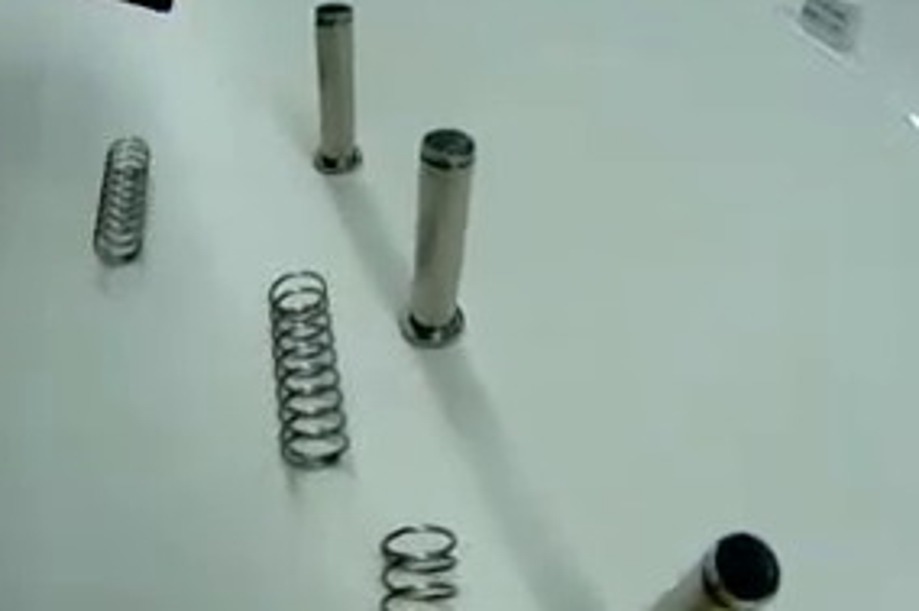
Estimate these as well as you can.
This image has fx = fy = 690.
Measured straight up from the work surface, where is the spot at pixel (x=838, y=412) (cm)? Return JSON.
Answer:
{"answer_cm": 0.0}
